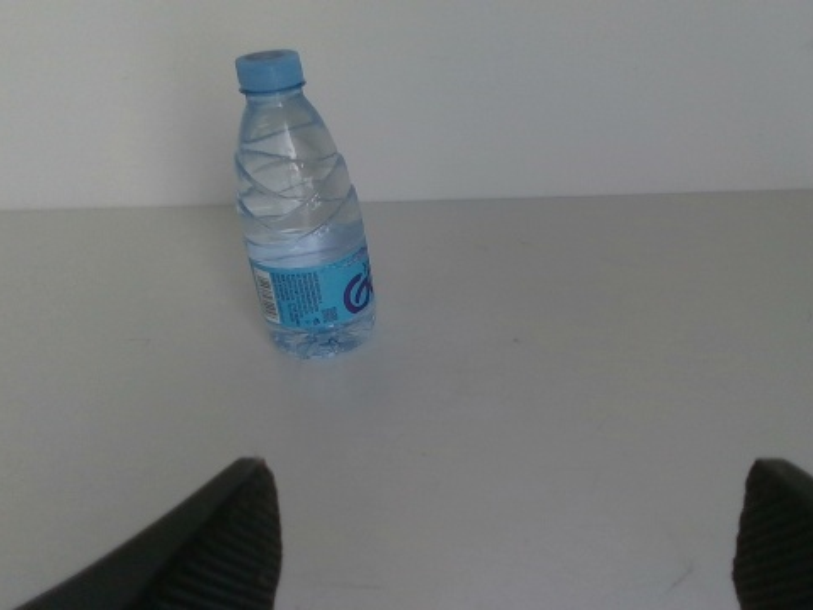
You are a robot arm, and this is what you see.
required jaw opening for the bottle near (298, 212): 6.1 cm
